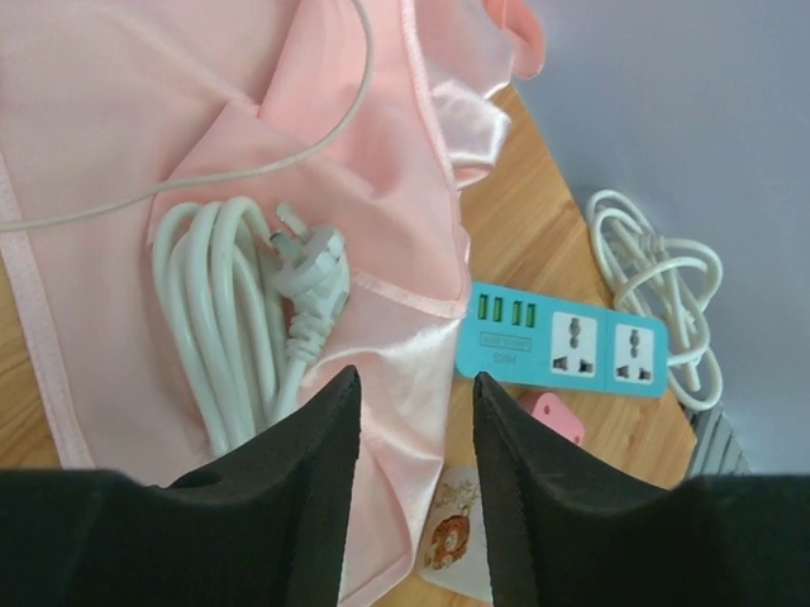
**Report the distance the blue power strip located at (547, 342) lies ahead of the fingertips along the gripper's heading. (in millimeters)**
94 millimeters

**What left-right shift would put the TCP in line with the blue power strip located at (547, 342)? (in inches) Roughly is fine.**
Right by 3 inches

